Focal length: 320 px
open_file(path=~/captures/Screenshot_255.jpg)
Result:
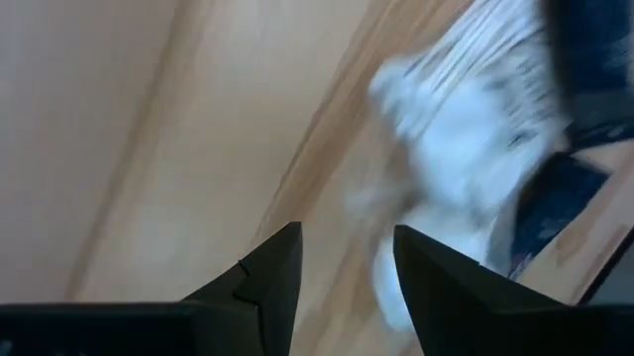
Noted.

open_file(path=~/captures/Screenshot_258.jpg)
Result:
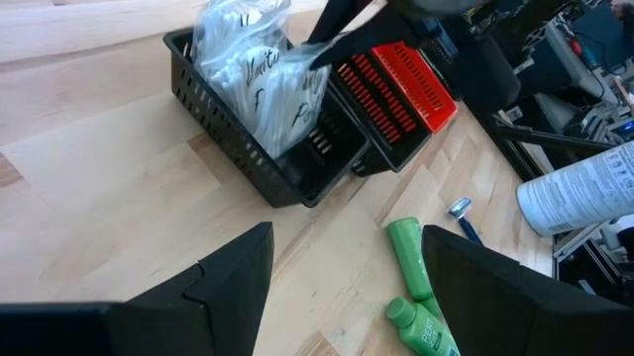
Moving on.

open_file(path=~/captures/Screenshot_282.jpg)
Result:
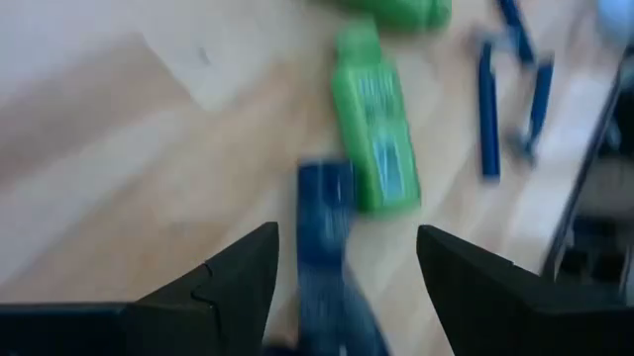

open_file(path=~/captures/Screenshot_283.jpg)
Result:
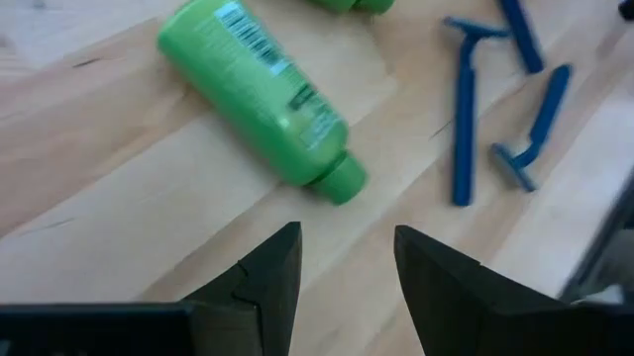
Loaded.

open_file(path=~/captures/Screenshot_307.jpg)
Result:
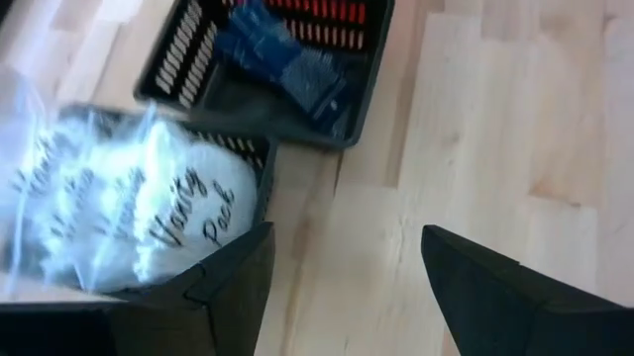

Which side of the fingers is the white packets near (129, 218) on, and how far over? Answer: 11.5 centimetres left, roughly.
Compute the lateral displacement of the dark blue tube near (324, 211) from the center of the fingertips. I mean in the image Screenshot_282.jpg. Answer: Roughly 0.8 centimetres left.
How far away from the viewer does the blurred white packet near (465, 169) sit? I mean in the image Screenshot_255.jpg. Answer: It's roughly 16.6 centimetres from the lens.
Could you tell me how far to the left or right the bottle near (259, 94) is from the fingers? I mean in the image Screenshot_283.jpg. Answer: It comes to 3.2 centimetres left.
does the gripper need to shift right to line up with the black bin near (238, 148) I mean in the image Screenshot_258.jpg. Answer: Nope.
